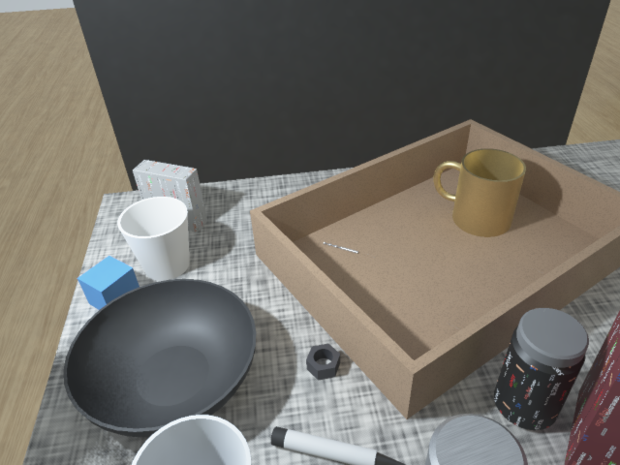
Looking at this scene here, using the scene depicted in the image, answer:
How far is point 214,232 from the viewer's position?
0.741 m

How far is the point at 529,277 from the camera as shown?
64.0 centimetres

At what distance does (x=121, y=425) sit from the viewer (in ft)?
1.603

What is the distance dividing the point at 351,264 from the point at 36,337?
1.369m

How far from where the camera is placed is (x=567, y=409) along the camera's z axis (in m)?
0.503

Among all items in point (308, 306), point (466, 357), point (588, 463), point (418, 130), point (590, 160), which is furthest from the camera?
point (418, 130)

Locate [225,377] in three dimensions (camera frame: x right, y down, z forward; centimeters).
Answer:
(-8.8, 15.1, 53.9)

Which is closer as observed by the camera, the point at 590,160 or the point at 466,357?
the point at 466,357

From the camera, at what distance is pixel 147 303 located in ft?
1.941

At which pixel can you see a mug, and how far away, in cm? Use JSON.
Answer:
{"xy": [483, 197], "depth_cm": 66.5}

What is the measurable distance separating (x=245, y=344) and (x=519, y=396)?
0.896ft

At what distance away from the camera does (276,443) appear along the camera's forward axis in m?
0.479

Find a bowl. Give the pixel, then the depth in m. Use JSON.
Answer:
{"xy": [160, 356], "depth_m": 0.571}

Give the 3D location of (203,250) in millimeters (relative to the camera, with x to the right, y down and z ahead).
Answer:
(-145, 25, 711)

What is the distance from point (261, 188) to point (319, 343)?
323mm

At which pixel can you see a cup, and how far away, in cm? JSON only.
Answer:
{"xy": [161, 248], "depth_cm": 62.4}

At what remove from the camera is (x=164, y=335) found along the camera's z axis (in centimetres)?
58.9

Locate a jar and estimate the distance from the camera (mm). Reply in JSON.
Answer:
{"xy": [541, 368], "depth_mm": 430}

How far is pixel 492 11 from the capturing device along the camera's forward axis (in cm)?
91.7

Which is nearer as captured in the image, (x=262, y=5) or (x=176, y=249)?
(x=176, y=249)

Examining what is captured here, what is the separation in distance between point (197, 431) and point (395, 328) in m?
0.259
